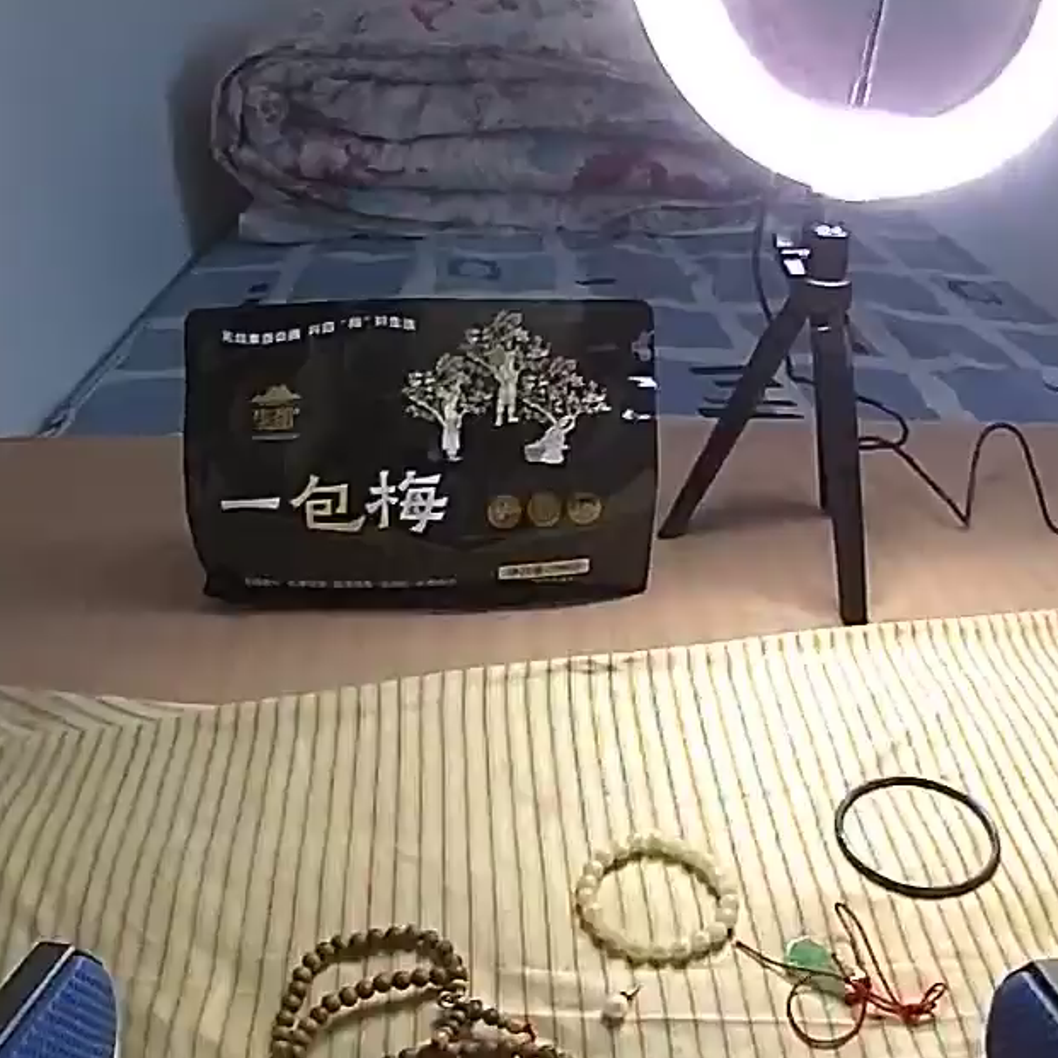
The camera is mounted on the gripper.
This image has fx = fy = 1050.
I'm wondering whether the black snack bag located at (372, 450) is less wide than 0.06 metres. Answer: No.
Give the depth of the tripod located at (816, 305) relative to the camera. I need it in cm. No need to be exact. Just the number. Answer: 49
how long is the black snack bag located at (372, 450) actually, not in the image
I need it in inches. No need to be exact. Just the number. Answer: 9
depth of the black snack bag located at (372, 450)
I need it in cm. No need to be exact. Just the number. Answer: 50
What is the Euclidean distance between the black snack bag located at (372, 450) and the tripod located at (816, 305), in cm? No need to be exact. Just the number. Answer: 23
